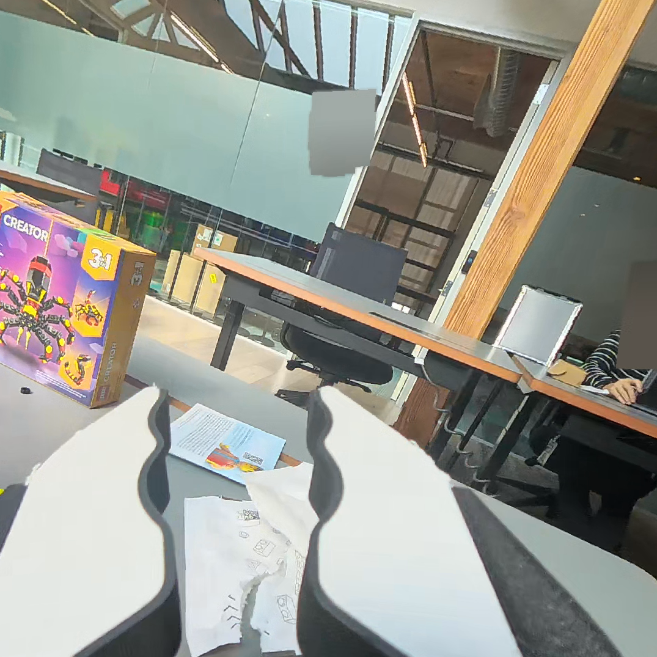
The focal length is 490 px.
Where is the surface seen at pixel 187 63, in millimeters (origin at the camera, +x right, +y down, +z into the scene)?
(-1180, -2025, 4282)

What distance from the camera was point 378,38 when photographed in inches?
155.54

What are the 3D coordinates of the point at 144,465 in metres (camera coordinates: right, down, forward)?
(-0.036, 0.027, 0.088)

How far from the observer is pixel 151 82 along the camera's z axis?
4360mm

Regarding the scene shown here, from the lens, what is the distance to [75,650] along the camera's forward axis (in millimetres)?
51

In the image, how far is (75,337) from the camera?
395 mm

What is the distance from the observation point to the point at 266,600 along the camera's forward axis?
24.8cm

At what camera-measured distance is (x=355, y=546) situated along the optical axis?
0.08 metres

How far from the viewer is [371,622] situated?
0.06 metres

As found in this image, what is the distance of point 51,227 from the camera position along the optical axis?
1.297 feet

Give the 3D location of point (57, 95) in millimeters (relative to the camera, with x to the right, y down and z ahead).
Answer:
(-2480, -2041, 4583)

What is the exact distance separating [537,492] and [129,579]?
2.88 metres

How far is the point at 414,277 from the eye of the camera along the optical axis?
4.07m
